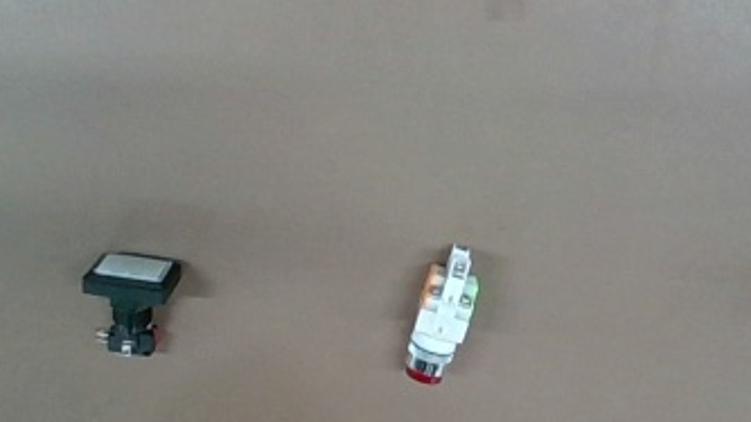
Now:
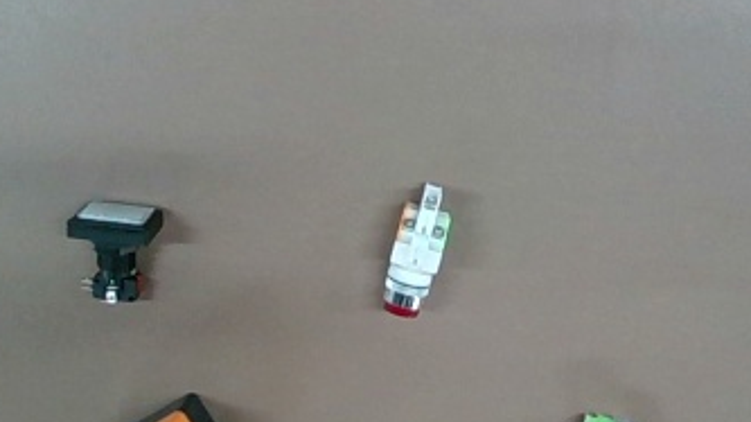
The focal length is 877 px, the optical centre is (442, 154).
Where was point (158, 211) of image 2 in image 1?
[177, 264]
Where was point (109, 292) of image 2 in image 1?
[124, 345]
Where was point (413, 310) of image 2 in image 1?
[436, 377]
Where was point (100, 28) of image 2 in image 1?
[119, 75]
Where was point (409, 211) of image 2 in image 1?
[435, 276]
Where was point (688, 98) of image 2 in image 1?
[730, 166]
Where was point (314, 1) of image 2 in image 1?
[344, 54]
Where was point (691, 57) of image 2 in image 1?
[734, 125]
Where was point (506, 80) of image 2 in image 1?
[541, 142]
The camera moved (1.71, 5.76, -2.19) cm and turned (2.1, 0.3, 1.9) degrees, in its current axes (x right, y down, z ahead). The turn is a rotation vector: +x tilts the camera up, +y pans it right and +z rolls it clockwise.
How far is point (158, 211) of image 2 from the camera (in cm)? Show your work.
Match in image 1: (177, 264)
Lens distortion: small
Corrected for the turn = (177, 264) rotated by (-2.1, -0.3, -1.9) degrees = (175, 306)
Disparity in y = 306 − 211 = 95 px
Pixels from centre = 306 − 154 = 152 px
Depth = (focal length × move down − pixels from centre × move ahead) / disparity = (877 × 5.76 − 152 × (-2.19)) / 95 = (5051.52 − (-332.88)) / 95 = 5384.4 / 95 = 56.7 cm
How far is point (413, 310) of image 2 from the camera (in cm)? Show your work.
Match in image 1: (436, 377)
Lens distortion: small
Corrected for the turn = (436, 377) rotated by (-2.1, -0.3, -1.9) degrees = (439, 412)
Disparity in y = 412 − 310 = 102 px
Pixels from centre = 412 − 154 = 258 px
Depth = (focal length × move down − pixels from centre × move ahead) / disparity = (877 × 5.76 − 258 × (-2.19)) / 102 = (5051.52 − (-565.02)) / 102 = 5616.54 / 102 = 55.1 cm
